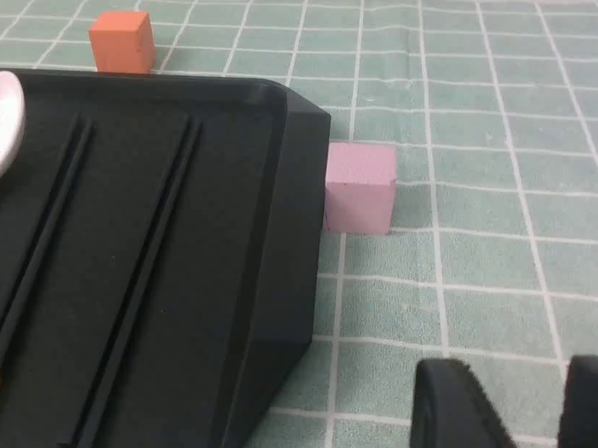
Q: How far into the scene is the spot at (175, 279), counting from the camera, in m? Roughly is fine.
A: Roughly 0.34 m
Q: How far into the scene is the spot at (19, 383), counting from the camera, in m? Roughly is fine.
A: Roughly 0.29 m
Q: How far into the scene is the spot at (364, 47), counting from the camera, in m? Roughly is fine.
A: Roughly 0.54 m
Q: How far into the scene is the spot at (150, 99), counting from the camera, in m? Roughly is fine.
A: Roughly 0.47 m
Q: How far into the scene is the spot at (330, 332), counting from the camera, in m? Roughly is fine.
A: Roughly 0.32 m
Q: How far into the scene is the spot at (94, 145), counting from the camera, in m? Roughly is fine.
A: Roughly 0.43 m
